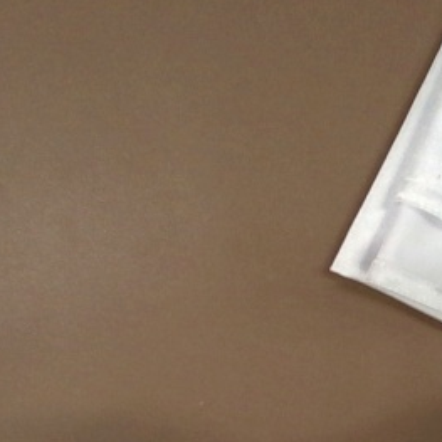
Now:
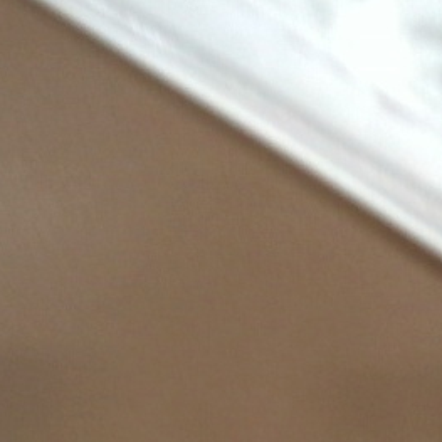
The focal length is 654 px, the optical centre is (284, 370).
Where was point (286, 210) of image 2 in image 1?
out of view
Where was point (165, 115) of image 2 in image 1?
out of view
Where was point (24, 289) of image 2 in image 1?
out of view
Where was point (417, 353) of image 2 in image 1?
out of view
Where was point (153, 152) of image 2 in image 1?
out of view
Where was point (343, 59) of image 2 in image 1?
out of view
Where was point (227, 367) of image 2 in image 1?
out of view
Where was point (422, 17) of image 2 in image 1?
out of view
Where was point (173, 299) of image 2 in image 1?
out of view
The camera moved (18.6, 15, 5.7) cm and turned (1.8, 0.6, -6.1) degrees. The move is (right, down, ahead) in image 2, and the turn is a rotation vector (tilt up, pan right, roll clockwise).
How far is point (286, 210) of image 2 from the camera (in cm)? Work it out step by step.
In image 1: out of view, so can't triangulate
Estimated depth: about 26.9 cm
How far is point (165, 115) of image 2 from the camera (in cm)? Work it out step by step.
In image 1: out of view, so can't triangulate
Estimated depth: about 26.4 cm
